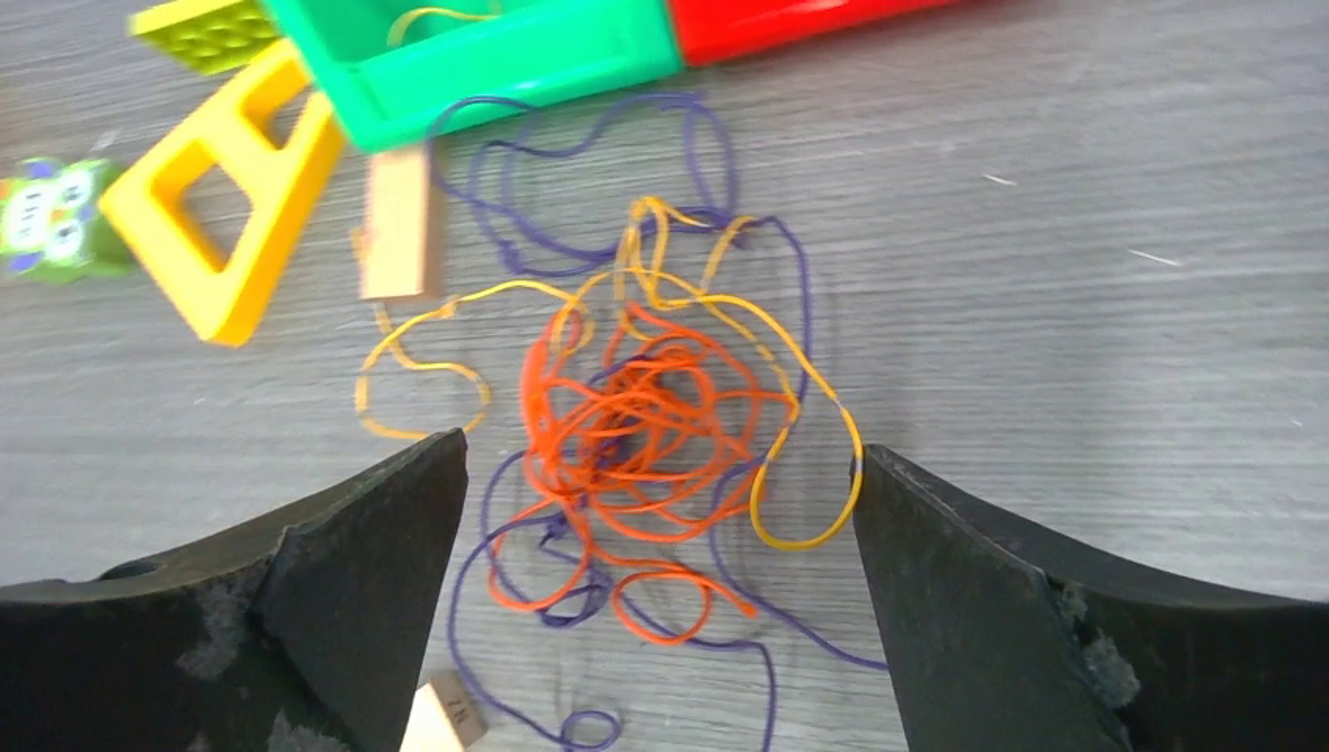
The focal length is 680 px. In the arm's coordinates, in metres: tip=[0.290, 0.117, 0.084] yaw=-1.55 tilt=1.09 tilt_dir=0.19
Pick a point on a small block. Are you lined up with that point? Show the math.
Small block: pixel (395, 220)
Going straight down, the gripper lands at: (726, 469)
Gap right in the picture ≈ -0.119 m
Gap up in the picture ≈ 0.092 m
Picture right, in the arm's axes = (cos(yaw), sin(yaw)) = (cos(-1.55), sin(-1.55)) = (0.021, -1.000)
Picture up, in the arm's axes = (-sin(yaw), cos(yaw)) = (1.000, 0.021)
Move = gap right * picture right + gap up * picture up = -0.119 * (0.021, -1.000) + 0.092 * (1.000, 0.021) = (0.090, 0.121) m
Goal = tip + move = (0.290, 0.117) + (0.090, 0.121) = (0.380, 0.238) m
Distance to move = sqrt(0.090^2 + 0.121^2) = 0.151 m
Lined up (within 0.02 m)? 0.151 >= 0.02, so no
